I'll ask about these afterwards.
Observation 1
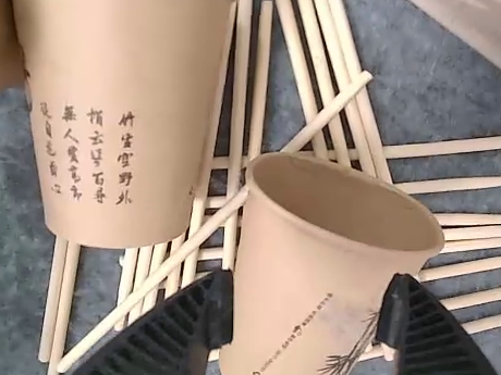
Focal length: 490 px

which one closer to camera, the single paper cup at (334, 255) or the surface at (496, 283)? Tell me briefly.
Looks like the single paper cup at (334, 255).
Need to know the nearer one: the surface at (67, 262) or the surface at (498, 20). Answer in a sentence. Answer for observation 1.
The surface at (498, 20) is in front.
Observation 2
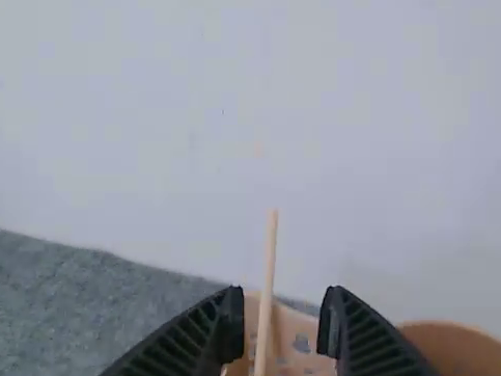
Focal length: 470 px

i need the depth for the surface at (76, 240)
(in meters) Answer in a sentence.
The camera is 0.468 meters from the surface at (76, 240).
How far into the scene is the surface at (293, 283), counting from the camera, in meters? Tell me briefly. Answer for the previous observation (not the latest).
Maybe 0.159 meters.
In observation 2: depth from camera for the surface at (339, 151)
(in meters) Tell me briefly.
0.325 meters, roughly.
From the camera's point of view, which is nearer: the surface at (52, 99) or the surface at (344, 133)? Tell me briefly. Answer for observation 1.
Looks like the surface at (52, 99).
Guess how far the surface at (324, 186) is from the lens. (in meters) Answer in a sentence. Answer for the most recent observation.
It's roughly 0.349 meters from the lens.
